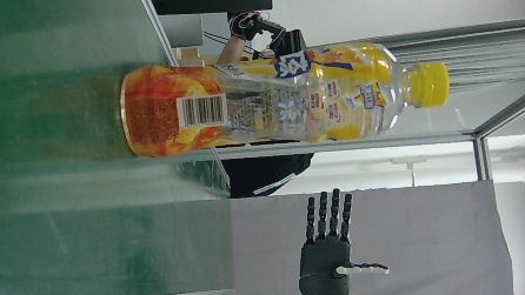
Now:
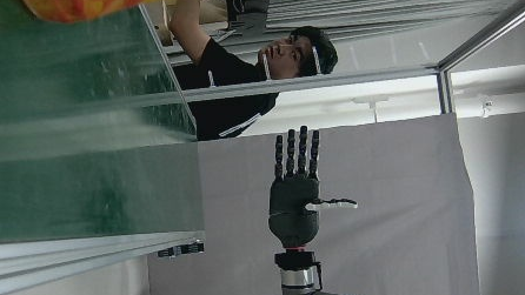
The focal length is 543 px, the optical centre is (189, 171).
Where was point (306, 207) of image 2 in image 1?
[337, 270]
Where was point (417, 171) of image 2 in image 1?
[452, 237]
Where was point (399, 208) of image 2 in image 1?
[434, 275]
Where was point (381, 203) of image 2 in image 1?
[415, 269]
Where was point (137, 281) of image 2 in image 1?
out of view
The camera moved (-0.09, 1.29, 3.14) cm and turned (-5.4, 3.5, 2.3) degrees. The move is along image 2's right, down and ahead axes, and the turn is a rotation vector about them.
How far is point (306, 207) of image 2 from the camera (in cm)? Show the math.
Same point in image 1: (337, 270)
Lens distortion: small
Without the rotation = (337, 270) rotated by (5.4, -3.5, -2.3) degrees = (303, 212)
Disparity in y = 212 - 207 = 5 px, too small to triangulate
Estimated depth: about 120.9 cm
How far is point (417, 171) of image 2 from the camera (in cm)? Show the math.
Same point in image 1: (452, 237)
Lens distortion: small
Without the rotation = (452, 237) rotated by (5.4, -3.5, -2.3) degrees = (412, 175)
Disparity in x = 412 - 417 = -5 px, too small to triangulate
Estimated depth: about 157.4 cm
